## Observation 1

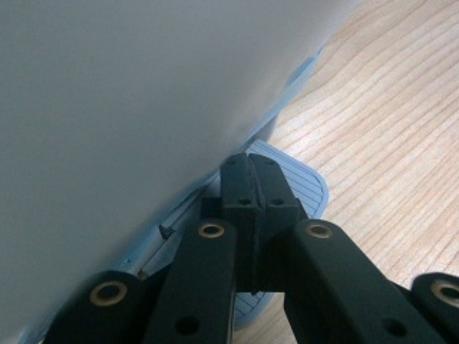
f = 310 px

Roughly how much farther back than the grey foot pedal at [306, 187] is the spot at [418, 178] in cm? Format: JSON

{"result_cm": 2.3}

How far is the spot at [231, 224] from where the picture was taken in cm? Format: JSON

{"result_cm": 7.6}

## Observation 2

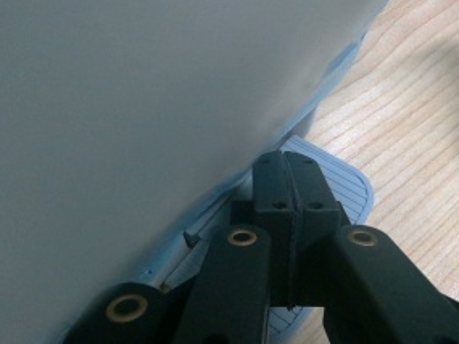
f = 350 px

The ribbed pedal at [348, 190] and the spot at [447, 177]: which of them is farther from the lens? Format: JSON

{"result": "spot at [447, 177]"}

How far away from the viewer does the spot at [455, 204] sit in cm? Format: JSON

{"result_cm": 12.0}

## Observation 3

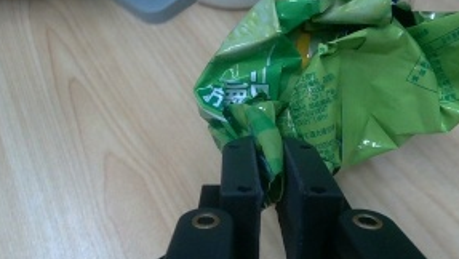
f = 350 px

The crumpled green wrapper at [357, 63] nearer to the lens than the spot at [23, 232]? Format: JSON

{"result": true}

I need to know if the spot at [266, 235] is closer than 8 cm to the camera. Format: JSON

{"result": false}

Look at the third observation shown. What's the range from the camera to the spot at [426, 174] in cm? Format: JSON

{"result_cm": 17.1}

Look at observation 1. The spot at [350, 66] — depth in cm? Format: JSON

{"result_cm": 17.7}

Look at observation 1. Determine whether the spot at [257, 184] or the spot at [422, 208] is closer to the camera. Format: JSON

{"result": "spot at [257, 184]"}

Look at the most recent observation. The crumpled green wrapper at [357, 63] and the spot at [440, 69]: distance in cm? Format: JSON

{"result_cm": 3.6}

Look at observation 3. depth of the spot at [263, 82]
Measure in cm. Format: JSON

{"result_cm": 12.2}

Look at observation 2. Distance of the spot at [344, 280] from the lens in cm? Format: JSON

{"result_cm": 6.2}

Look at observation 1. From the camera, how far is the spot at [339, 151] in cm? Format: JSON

{"result_cm": 14.2}

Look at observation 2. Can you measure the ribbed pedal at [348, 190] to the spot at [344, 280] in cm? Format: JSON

{"result_cm": 4.6}

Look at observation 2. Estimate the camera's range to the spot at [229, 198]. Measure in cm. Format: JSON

{"result_cm": 9.9}

